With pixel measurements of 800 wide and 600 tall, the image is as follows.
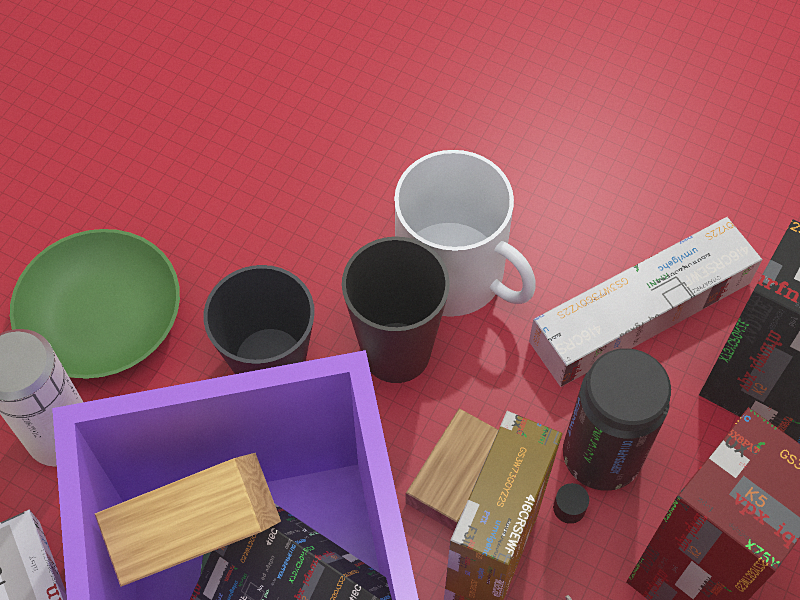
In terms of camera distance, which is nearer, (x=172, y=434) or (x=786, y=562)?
(x=172, y=434)

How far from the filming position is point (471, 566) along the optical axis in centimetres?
76.3

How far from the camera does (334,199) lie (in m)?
1.046

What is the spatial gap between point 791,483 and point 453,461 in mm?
264

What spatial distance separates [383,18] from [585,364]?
15.62 inches

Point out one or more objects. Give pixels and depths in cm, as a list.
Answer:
- jar (616, 418): 81.1 cm
- cup (396, 299): 95.8 cm

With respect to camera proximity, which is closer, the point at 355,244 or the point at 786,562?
the point at 786,562

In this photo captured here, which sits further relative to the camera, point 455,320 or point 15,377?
point 455,320

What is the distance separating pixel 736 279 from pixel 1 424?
0.586 m

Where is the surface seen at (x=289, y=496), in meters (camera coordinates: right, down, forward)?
(-0.082, 0.147, 0.919)

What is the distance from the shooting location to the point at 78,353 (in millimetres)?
973

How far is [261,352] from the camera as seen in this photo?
97.4cm

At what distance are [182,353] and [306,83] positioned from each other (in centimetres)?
28.2

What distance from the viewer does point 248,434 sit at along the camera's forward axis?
839 mm

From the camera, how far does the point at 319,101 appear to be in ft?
3.592

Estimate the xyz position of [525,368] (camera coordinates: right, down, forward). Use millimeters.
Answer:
(99, 54, 971)

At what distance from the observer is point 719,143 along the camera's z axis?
1072mm

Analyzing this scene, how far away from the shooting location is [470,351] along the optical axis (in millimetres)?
978
